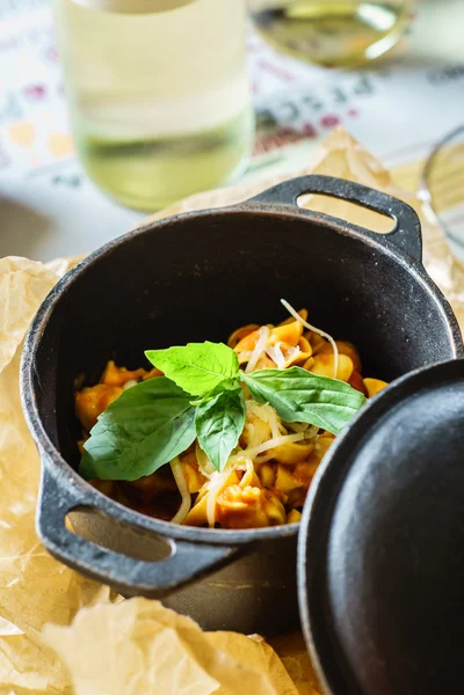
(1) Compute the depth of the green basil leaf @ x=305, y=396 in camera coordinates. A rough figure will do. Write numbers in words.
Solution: seventeen inches
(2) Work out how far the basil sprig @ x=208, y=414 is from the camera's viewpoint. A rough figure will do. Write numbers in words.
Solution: sixteen inches
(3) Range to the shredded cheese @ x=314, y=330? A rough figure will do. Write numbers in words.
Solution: eighteen inches
